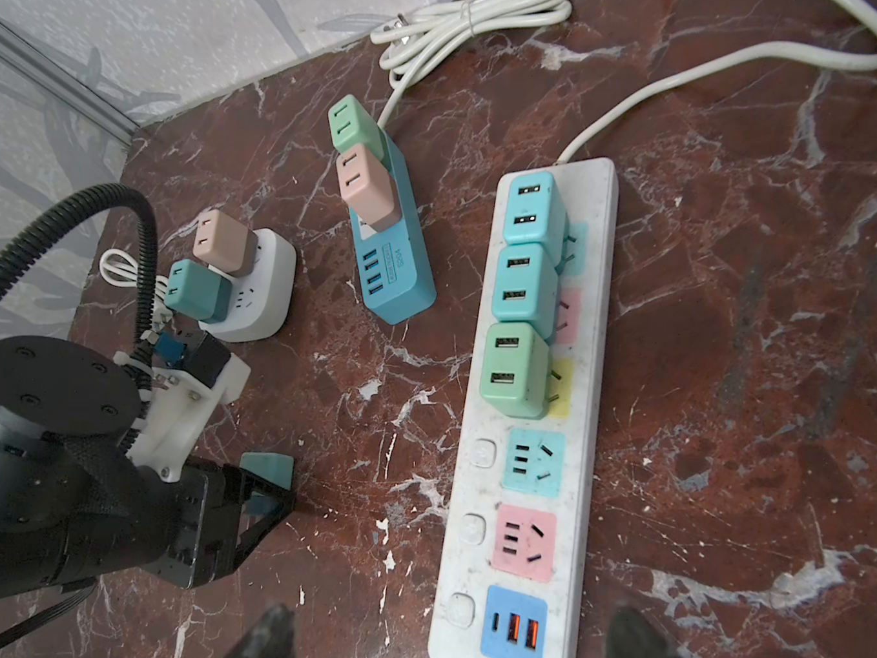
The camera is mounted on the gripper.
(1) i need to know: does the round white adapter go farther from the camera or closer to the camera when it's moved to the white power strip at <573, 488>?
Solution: closer
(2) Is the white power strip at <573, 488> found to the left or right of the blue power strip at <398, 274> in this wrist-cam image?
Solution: right
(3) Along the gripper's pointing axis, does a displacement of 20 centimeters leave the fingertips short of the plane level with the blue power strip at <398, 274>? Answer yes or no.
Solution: yes
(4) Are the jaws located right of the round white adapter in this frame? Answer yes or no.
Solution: yes
